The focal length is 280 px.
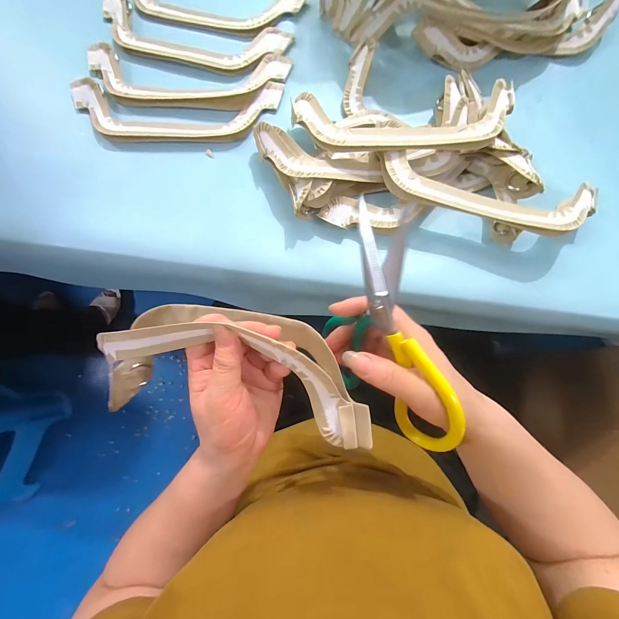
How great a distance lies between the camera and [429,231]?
32.6 centimetres

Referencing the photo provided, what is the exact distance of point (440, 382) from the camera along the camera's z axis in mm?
195

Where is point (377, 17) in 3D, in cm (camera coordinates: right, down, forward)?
(8.5, -36.2, 35.1)

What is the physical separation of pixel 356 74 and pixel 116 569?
1.881 feet

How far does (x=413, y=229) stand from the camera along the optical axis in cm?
32.8

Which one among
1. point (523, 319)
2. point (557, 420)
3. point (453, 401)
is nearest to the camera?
point (453, 401)

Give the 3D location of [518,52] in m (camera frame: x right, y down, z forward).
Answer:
(0.264, -0.324, 0.357)

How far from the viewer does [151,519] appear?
24.9 centimetres

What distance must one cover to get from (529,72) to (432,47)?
0.423ft

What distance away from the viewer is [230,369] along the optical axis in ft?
0.665

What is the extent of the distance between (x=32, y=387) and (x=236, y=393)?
133.6 centimetres

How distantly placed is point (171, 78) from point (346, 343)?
41.4 cm

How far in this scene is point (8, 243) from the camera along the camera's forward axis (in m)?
0.345

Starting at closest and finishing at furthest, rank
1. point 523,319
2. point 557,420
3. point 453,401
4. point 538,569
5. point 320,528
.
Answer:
1. point 453,401
2. point 320,528
3. point 538,569
4. point 523,319
5. point 557,420

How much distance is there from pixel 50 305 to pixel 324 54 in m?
1.225

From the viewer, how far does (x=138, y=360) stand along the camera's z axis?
0.889ft

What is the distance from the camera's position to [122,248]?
13.97 inches

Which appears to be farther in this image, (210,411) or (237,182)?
(237,182)

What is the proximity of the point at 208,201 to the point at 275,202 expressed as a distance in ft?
0.290

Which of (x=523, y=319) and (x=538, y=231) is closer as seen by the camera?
(x=538, y=231)

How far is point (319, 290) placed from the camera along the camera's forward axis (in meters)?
0.337

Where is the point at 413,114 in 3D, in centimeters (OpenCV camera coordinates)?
(13.2, -24.6, 35.7)

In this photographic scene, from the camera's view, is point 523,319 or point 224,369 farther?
point 523,319
